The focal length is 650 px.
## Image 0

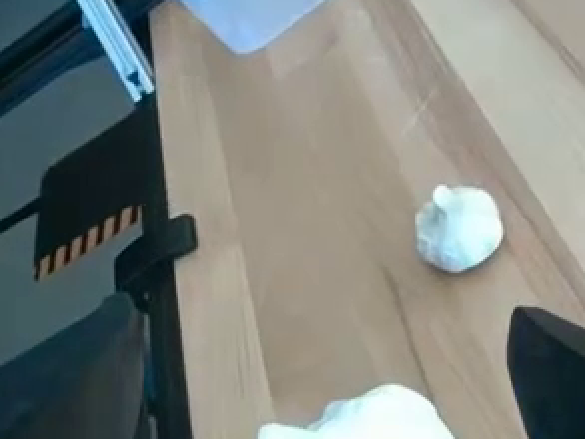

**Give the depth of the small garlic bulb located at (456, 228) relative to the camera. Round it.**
10 in

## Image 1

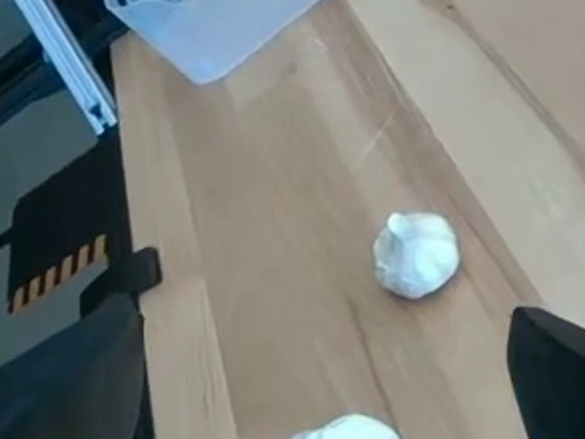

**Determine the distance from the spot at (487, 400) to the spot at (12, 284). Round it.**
82 in

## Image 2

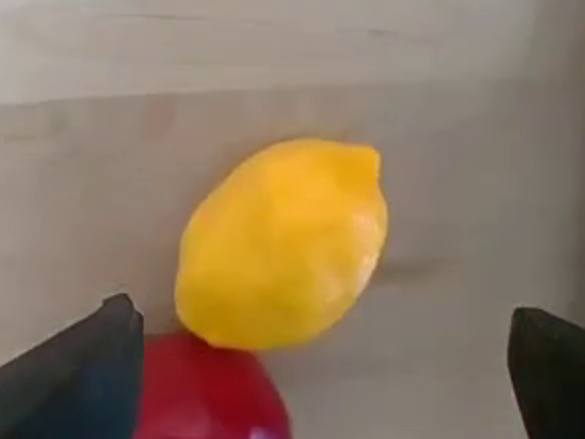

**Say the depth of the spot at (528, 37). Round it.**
8 in

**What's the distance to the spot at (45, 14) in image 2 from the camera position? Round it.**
7 in

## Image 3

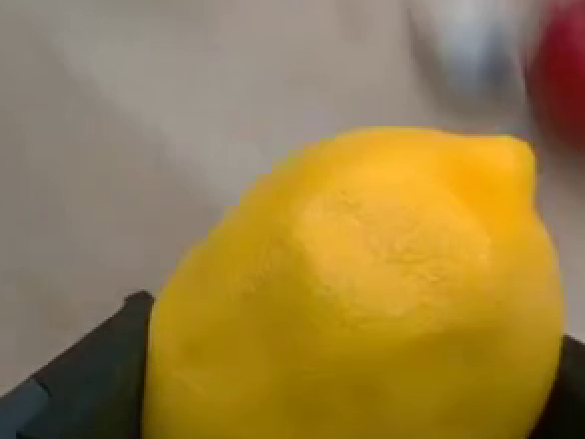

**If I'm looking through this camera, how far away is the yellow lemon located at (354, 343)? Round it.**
3 in

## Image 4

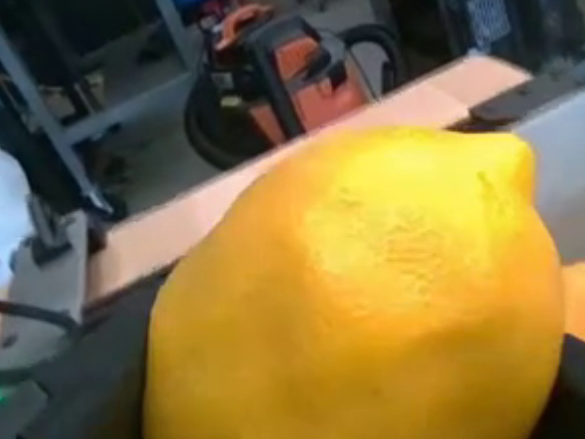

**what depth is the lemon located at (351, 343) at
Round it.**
3 in

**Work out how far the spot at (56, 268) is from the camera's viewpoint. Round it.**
15 in

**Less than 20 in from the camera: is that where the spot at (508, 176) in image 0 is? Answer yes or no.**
yes

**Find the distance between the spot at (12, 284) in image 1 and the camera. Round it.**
82 in

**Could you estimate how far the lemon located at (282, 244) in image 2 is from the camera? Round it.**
7 in

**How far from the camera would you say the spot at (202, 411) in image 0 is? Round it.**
12 in

